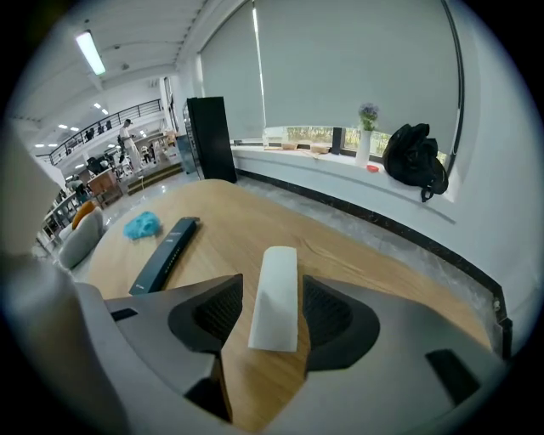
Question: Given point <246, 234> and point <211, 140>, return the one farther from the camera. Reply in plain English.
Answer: That's point <211, 140>.

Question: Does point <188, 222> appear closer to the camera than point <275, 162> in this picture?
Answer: yes

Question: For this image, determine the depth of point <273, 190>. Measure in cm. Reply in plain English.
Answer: 132.2cm from the camera.

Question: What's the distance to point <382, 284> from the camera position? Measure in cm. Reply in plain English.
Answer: I'd say 11.7cm.

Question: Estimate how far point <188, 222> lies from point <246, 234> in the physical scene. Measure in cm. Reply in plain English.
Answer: I'd say 11.7cm.

